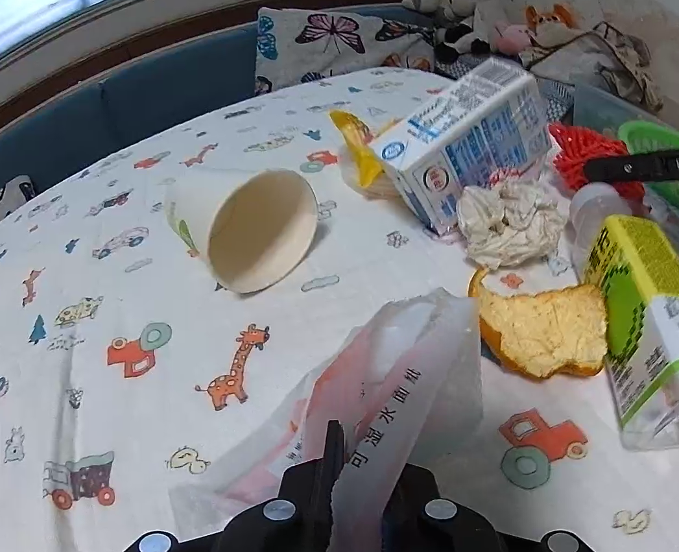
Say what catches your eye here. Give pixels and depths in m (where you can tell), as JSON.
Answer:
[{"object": "orange peel", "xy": [542, 334], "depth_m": 0.171}, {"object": "green-labelled bottle", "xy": [659, 327], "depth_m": 0.123}, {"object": "paper cup", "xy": [257, 230], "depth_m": 0.223}, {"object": "white plastic wrapper", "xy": [386, 386]}, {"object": "milk carton", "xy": [464, 146], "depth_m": 0.212}, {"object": "yellow wrapper", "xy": [360, 152]}]

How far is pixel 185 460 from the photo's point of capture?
15.8cm

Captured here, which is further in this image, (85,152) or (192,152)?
(85,152)

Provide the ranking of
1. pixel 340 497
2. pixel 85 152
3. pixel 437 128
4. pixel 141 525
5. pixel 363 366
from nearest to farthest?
1. pixel 340 497
2. pixel 363 366
3. pixel 141 525
4. pixel 437 128
5. pixel 85 152

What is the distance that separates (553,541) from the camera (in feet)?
0.19

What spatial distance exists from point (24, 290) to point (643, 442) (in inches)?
17.97

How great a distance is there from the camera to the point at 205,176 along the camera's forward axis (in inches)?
9.11

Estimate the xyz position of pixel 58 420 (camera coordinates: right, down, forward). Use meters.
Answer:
(-0.164, 0.076, 0.178)

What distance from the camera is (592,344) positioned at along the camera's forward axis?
162 mm

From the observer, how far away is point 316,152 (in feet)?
1.19

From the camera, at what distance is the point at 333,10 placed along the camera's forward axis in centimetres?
125.0

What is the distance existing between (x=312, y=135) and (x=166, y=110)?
91.5cm

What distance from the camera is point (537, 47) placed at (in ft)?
3.18

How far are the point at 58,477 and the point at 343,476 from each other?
0.17m

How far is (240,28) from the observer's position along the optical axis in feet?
3.51

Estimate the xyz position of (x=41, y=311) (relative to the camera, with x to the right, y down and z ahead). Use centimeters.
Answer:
(-23.8, 1.8, 25.4)

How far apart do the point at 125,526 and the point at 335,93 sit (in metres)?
0.52

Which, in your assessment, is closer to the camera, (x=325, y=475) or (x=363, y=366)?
(x=325, y=475)
